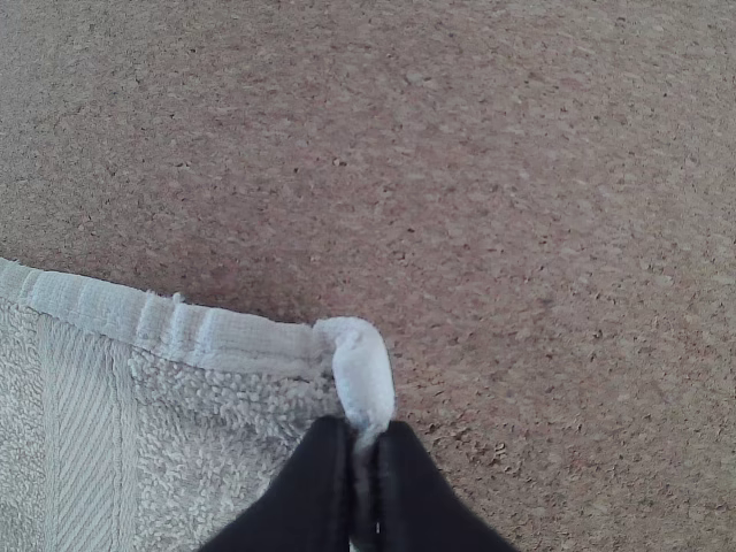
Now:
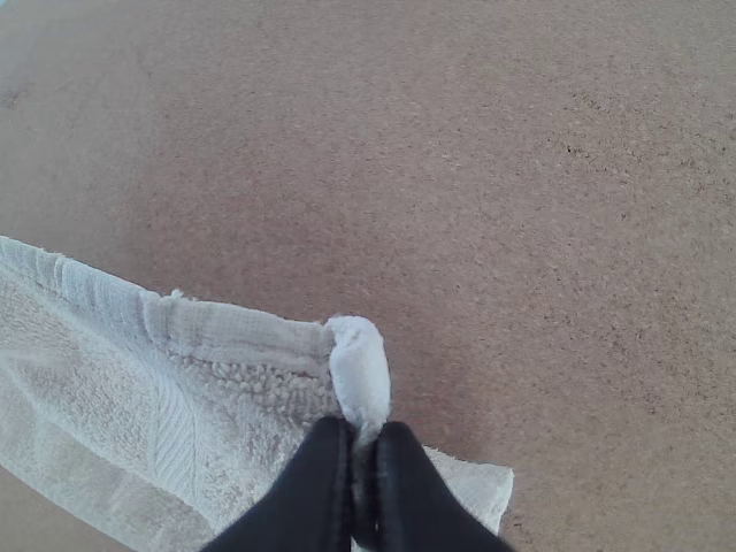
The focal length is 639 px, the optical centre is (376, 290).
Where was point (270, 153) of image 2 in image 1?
out of view
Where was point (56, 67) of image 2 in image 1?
out of view
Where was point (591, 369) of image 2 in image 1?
out of view
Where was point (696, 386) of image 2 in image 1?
out of view
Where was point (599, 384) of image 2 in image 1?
out of view
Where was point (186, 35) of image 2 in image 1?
out of view
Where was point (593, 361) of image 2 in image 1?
out of view
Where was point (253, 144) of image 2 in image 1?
out of view
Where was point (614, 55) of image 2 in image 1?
[550, 302]
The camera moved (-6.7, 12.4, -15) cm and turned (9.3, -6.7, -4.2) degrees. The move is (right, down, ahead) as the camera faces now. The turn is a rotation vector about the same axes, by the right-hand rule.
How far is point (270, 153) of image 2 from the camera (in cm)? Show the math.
Same point in image 1: out of view, so can't triangulate
Depth by eye ≈ 28.8 cm
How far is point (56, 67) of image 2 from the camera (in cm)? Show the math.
Same point in image 1: out of view, so can't triangulate
Depth by eye ≈ 36.2 cm
